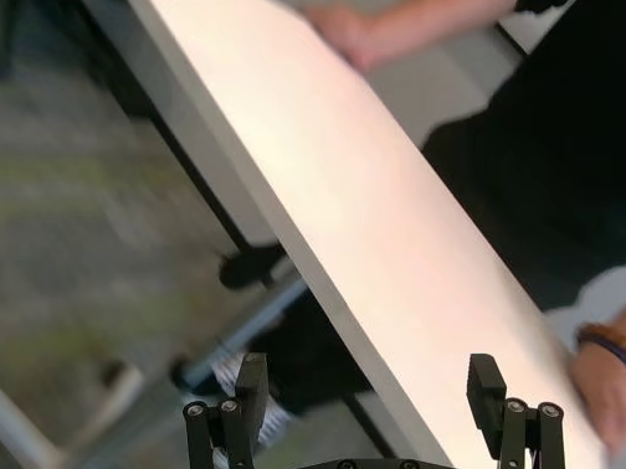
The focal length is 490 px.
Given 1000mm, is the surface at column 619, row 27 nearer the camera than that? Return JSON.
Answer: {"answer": true}
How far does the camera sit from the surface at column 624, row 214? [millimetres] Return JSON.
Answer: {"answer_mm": 625}
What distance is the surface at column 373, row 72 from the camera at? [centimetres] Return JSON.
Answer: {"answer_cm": 148.9}
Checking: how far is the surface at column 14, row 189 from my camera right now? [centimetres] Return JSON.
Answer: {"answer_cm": 120.4}
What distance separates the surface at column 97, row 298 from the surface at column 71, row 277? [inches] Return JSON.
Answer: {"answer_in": 3.0}
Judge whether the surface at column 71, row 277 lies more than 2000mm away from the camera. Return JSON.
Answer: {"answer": false}
